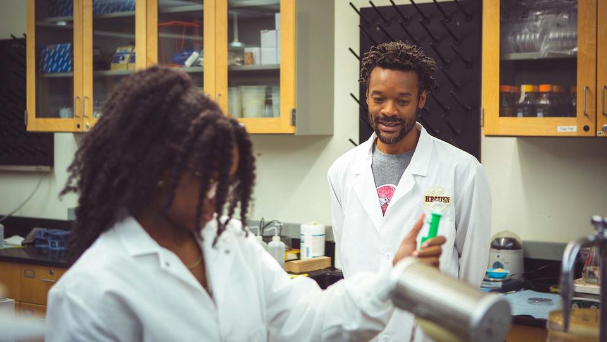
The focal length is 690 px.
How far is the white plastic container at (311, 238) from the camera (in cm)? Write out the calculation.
Endpoints: (312, 222), (312, 258)
Real span ≈ 16.3 cm
Span in the image = 258 - 222 = 36 px
Depth = focal length · real span / span in the image = 690 · 16.3 / 36 = 312.4 cm
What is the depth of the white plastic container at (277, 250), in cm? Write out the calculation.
Endpoints: (267, 243), (284, 262)
Real span ≈ 11.6 cm
Span in the image = √((284 - 267)² + (262 - 243)²) = 25 px
Depth = focal length · real span / span in the image = 690 · 11.6 / 25 = 320.2 cm
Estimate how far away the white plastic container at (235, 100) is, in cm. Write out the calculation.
Endpoints: (234, 86), (235, 117)
Real span ≈ 14.5 cm
Span in the image = √((235 - 234)² + (117 - 86)²) = 31 px
Depth = focal length · real span / span in the image = 690 · 14.5 / 31 = 322.7 cm
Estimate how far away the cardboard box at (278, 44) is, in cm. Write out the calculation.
Endpoints: (278, 29), (278, 63)
Real span ≈ 15.8 cm
Span in the image = 63 - 29 = 34 px
Depth = focal length · real span / span in the image = 690 · 15.8 / 34 = 320.6 cm
